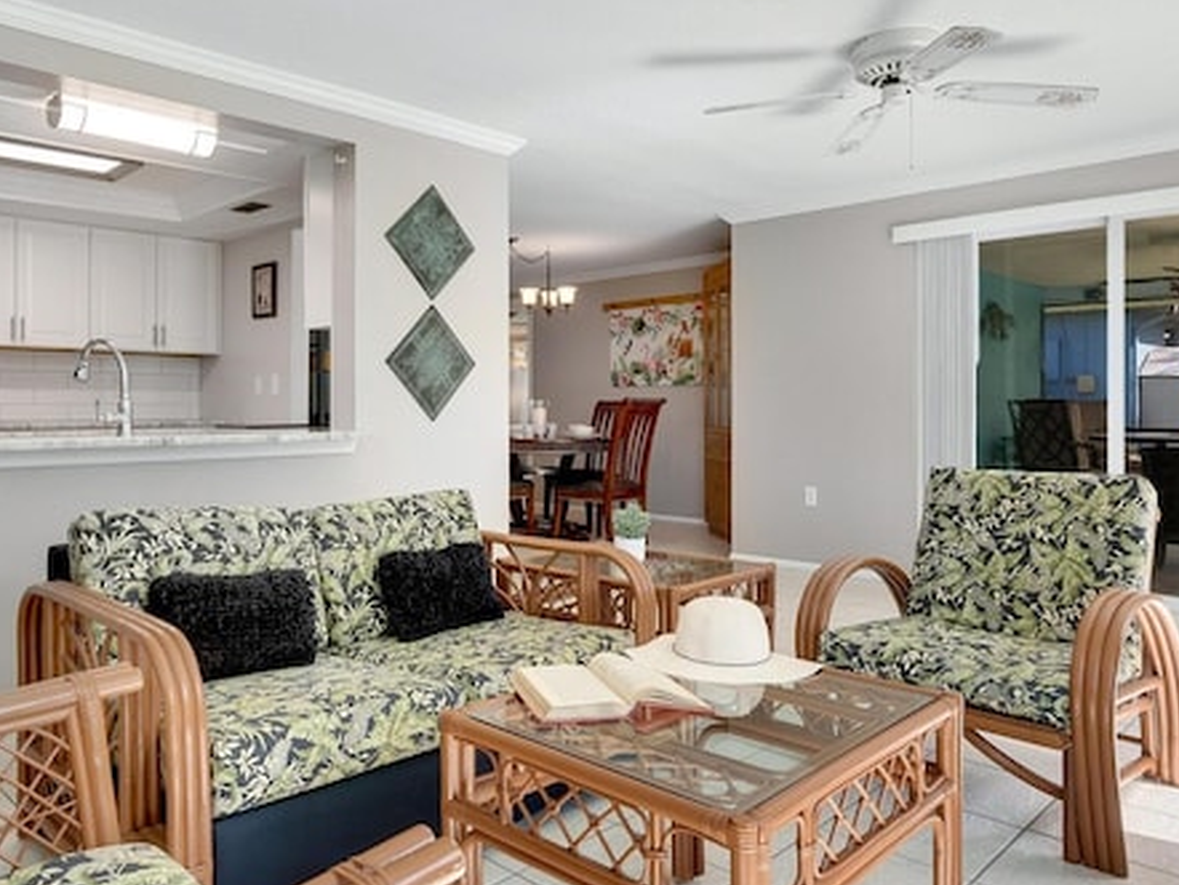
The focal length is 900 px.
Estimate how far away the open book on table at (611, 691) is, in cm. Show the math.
Edge pixels: (511, 676), (711, 711)
Real size ~ 37.3 cm
Size in pixels = sqrt((711 - 511)**2 + (711 - 676)**2) = 203 px
Depth = focal length * real size / size in pixels = 900 * 37.3 / 203 = 165.4 cm
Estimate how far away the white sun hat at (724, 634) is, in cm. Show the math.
Edge pixels: (637, 662), (813, 662)
Real size ~ 35.0 cm
Size in pixels = 813 - 637 = 176 px
Depth = focal length * real size / size in pixels = 900 * 35.0 / 176 = 179.0 cm
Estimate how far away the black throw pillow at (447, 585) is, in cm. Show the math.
Edge pixels: (380, 600), (492, 580)
Real size ~ 33.0 cm
Size in pixels = sqrt((492 - 380)**2 + (600 - 580)**2) = 114 px
Depth = focal length * real size / size in pixels = 900 * 33.0 / 114 = 260.5 cm
